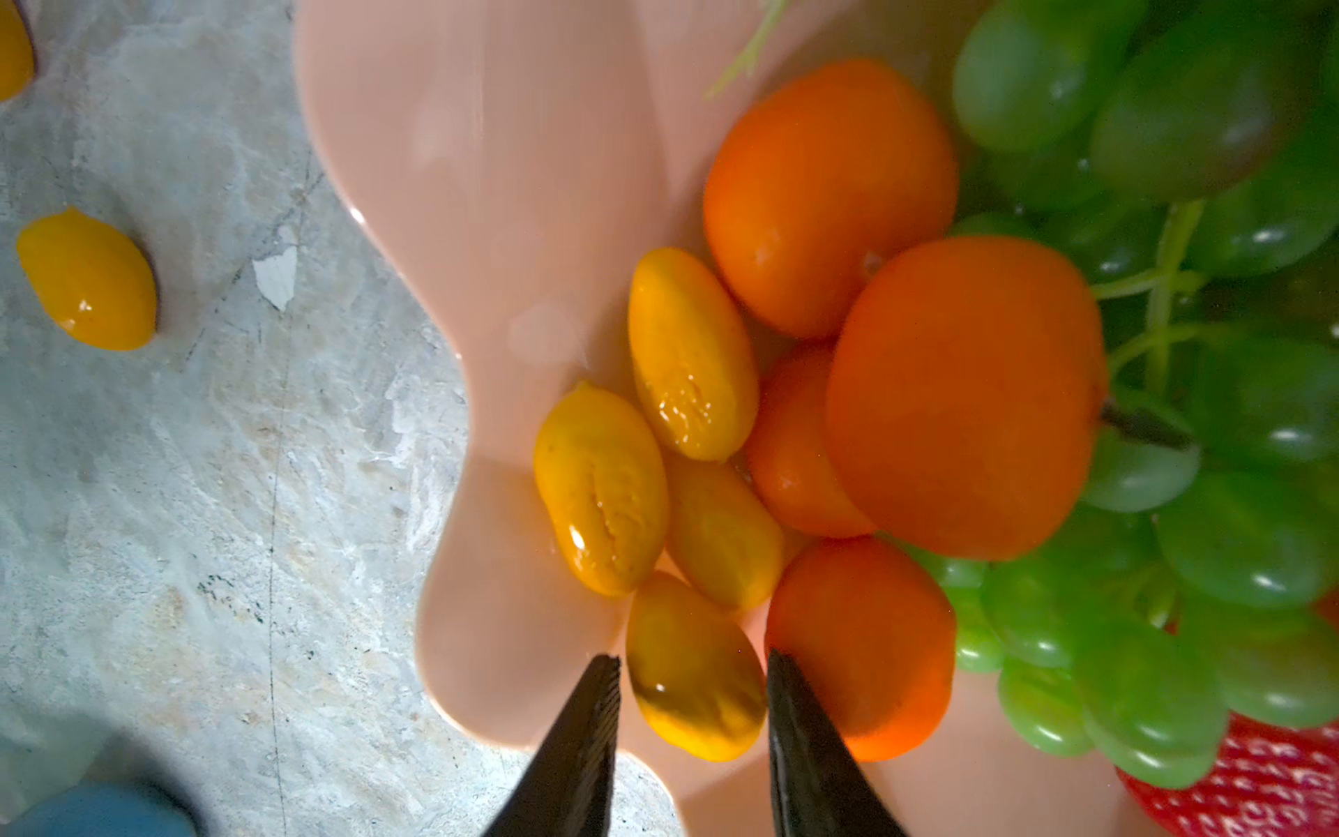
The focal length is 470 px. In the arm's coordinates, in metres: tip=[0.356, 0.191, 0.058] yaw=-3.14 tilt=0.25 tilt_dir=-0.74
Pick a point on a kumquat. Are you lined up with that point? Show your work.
Kumquat: pixel (687, 692)
Spot straight below the gripper: (683, 681)
Offset right in the image ≈ 0.002 m
Offset up in the image ≈ 0.001 m
Image right, in the arm's axes = (cos(yaw), sin(yaw)) = (cos(-3.14), sin(-3.14)) = (-1.000, -0.002)
Image up, in the arm's axes = (-sin(yaw), cos(yaw)) = (0.002, -1.000)
Move = offset right * image right + offset up * image up = 0.002 * (-1.000, -0.002) + 0.001 * (0.002, -1.000) = (-0.002, -0.001) m
New position = tip + move = (0.356, 0.191) + (-0.002, -0.001) = (0.354, 0.190) m
Length of the move = sqrt((-0.002)^2 + (-0.001)^2) = 0.002 m
Lined up (within 0.02 m)? 0.002 < 0.02, so yes
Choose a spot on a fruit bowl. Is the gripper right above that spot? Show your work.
Fruit bowl: pixel (493, 144)
Spot straight below the gripper: (683, 681)
Offset right in the image ≈ -0.030 m
Offset up in the image ≈ 0.092 m
Image right, in the arm's axes = (cos(yaw), sin(yaw)) = (cos(-3.14), sin(-3.14)) = (-1.000, -0.002)
Image up, in the arm's axes = (-sin(yaw), cos(yaw)) = (0.002, -1.000)
Move = offset right * image right + offset up * image up = -0.030 * (-1.000, -0.002) + 0.092 * (0.002, -1.000) = (0.030, -0.092) m
New position = tip + move = (0.356, 0.191) + (0.030, -0.092) = (0.386, 0.099) m
Length of the move = sqrt(0.030^2 + (-0.092)^2) = 0.097 m
Lined up (within 0.02 m)? 0.097 >= 0.02, so no
